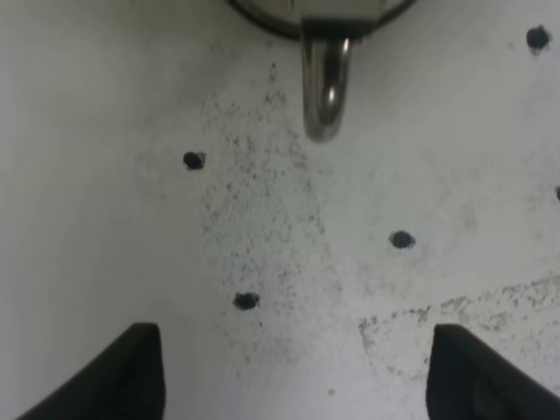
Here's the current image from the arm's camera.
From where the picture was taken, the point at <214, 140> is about 20.8 centimetres away.
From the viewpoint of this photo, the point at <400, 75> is 20.3 centimetres away.
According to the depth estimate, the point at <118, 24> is 19.7 centimetres from the camera.
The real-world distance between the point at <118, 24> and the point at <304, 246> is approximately 11.1 centimetres.
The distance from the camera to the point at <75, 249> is 22.2 centimetres.
